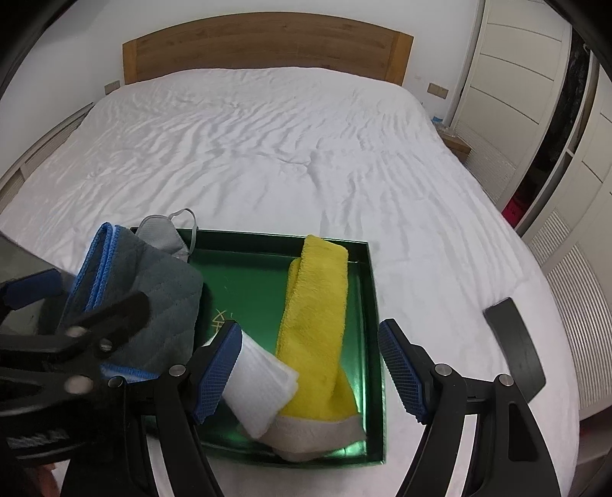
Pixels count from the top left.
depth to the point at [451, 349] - 21.7 centimetres
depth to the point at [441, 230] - 33.3 centimetres
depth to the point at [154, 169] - 37.3 centimetres
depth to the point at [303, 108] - 59.8 centimetres
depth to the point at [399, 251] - 29.6 centimetres
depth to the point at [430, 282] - 27.0 centimetres
